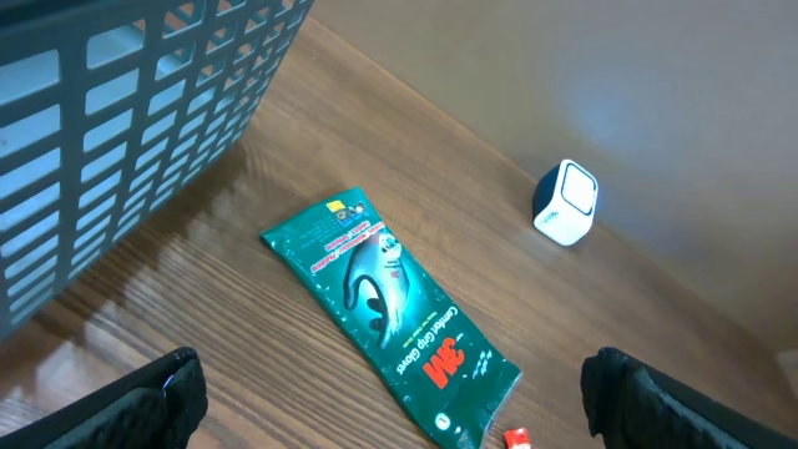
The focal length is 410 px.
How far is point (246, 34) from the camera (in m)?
0.254
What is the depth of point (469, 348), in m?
0.446
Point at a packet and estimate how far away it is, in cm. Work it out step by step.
Location: (450, 378)
Edges: (304, 211), (491, 422)
Apparent size = √((491 − 304)² + (422 − 211)²) = 282 px
True size ≈ 29.1 cm
Depth = focal length × true size ÷ apparent size = 410 × 29.1 ÷ 282 = 42.3 cm
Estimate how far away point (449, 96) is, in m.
0.742
